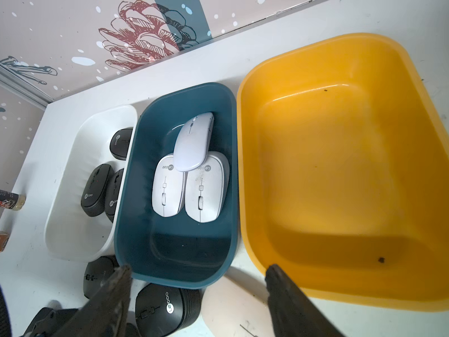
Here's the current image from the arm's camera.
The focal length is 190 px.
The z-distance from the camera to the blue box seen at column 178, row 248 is 274 millimetres.
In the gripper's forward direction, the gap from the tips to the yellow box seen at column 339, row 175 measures 135 millimetres.
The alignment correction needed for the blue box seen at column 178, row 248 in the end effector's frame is 32 millimetres left and 133 millimetres down.
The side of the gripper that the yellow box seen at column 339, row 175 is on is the right.
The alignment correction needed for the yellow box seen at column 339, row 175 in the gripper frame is 165 millimetres right and 21 millimetres down.
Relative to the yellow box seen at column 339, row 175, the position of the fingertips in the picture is lower.
